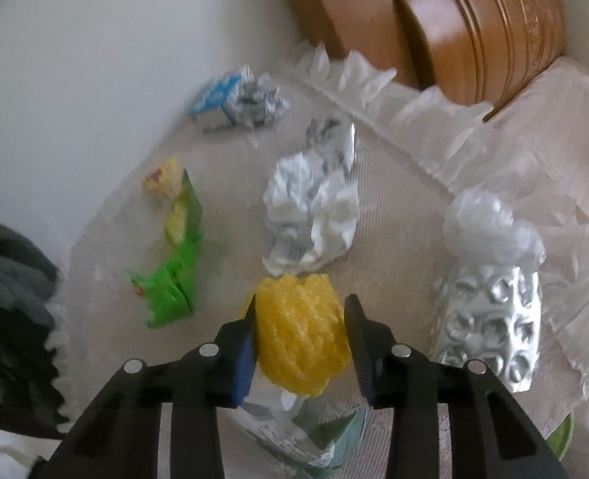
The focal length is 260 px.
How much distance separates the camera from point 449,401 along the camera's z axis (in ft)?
0.194

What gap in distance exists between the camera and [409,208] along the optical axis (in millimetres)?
182

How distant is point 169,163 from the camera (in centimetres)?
29.8

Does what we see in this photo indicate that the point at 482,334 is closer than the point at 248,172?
Yes

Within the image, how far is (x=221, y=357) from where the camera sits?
77mm

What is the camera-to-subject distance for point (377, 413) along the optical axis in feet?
0.432

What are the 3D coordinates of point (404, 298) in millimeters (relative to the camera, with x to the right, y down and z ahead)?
(73, 39, 157)

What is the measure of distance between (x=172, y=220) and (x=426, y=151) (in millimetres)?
250

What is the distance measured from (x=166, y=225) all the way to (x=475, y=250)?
0.873ft

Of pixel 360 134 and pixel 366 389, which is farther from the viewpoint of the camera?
pixel 360 134

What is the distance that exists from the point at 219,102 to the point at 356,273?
276 mm

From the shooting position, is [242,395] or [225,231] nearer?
[242,395]

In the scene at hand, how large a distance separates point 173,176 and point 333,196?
22.4 cm

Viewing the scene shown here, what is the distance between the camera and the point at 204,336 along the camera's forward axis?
0.205m

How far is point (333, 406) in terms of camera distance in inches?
5.69

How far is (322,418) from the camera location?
0.470ft

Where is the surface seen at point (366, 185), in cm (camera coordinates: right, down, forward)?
(6.0, -4.4, 20.5)
